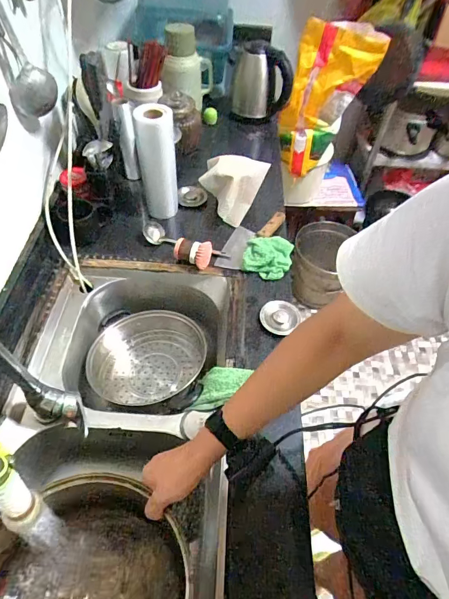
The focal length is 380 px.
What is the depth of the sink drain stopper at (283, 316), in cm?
77.5
